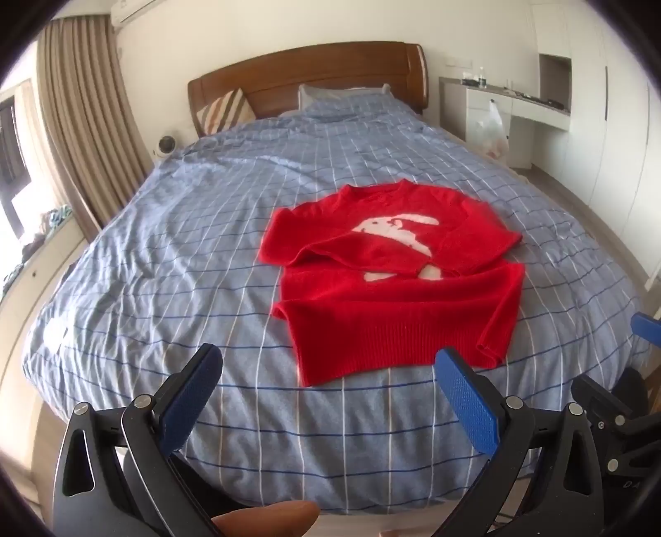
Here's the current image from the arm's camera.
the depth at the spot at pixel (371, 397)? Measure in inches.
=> Around 9.3 in.
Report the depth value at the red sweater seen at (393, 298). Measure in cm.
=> It's about 29.8 cm away.
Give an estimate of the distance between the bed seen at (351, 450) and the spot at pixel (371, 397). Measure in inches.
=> It comes to 2.5 in.
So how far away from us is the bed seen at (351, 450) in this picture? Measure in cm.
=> Roughly 22.0 cm from the viewpoint.
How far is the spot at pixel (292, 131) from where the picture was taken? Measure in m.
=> Maybe 1.148 m.
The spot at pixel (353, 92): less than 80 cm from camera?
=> no
